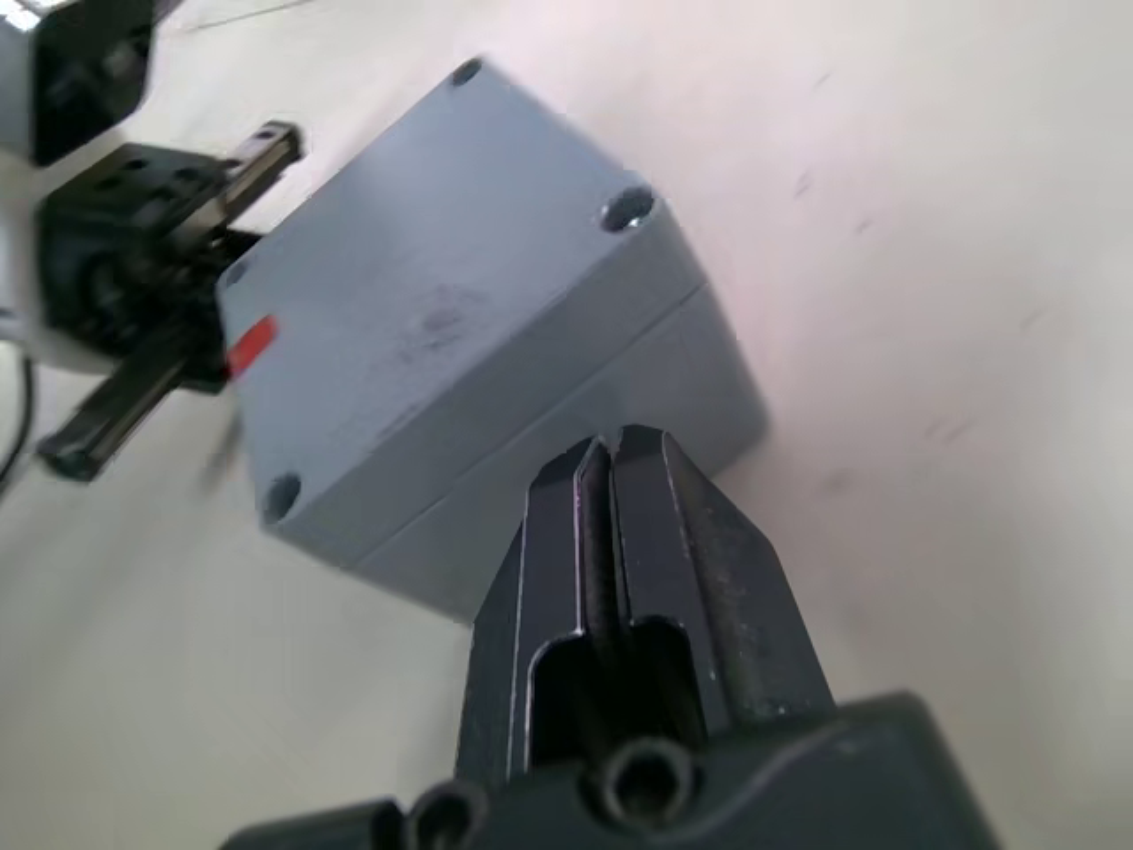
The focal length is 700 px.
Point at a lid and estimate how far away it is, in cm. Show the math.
Position in the image: (427, 264)
Opposite edges: (251, 453), (603, 156)
Apparent span = sqrt((603 - 251)**2 + (453 - 156)**2) = 461 px
True span ~ 6.6 cm
Depth = focal length * true span / apparent span = 700 * 6.6 / 461 = 10.0 cm
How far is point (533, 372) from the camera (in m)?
0.090
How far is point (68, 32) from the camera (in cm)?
14.0
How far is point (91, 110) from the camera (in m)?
0.155
